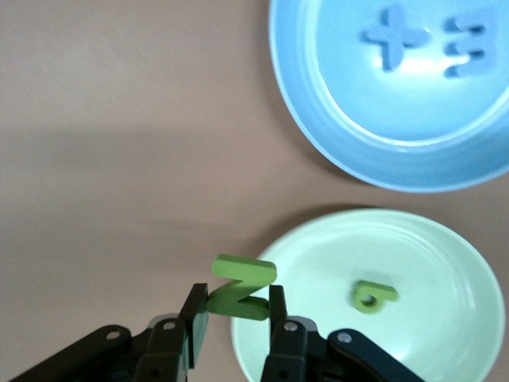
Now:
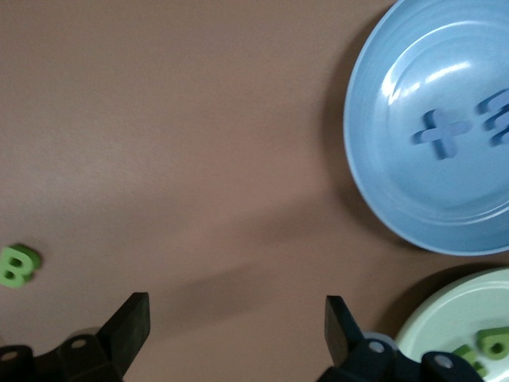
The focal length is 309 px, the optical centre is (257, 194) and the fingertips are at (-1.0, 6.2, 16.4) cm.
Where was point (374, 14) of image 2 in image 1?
out of view
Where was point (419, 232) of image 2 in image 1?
[336, 148]
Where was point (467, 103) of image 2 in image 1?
[435, 8]
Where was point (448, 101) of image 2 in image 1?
[415, 0]
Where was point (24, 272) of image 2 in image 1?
out of view
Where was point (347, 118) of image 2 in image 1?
out of view
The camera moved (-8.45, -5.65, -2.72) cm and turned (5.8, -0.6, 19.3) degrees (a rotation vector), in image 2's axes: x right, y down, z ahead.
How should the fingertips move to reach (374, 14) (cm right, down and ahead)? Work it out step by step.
Match in image 1: out of view, so can't triangulate
Estimated depth ≈ 22.0 cm
Right of the camera = (x − centre x) × depth / focal length = (374 − 257) × 22.0 / 309 = 8.3 cm
Down from the camera = (y − centre y) × depth / focal length = (14 − 194) × 22.0 / 309 = -12.8 cm
From the fingertips = (right, down, depth) − fingertips = (8.3, -12.8, 22.0) − (-1.0, 6.2, 16.4) = (9.3, -19.0, 5.6) cm
Would closing now pinch that exact spot? no
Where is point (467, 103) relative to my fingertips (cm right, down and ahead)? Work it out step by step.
Match in image 1: (435, 8)
Lens distortion: small
Corrected for the turn = (435, 8) rotated by (-5.8, 0.6, -19.3) degrees = (366, 2)
Shift in x = 366 − 467 = -101 px
Pixels from centre = 366 − 257 = 109 px
Depth = (focal length × move right − pixels from centre × move ahead) / shift = (309 × (-8.45) − 109 × (-2.72)) / (-101) = (-2611.05 − (-296.48)) / (-101) = -2314.57 / (-101) = 22.9 cm
Right of the camera ≈ 15.8 cm
Down from the camera ≈ -6.9 cm
From the fingertips = (right, down, depth) − fingertips = (15.8, -6.9, 22.9) − (-1.0, 6.2, 16.4) = (16.8, -13.1, 6.5) cm
Would closing now pinch that exact spot? no
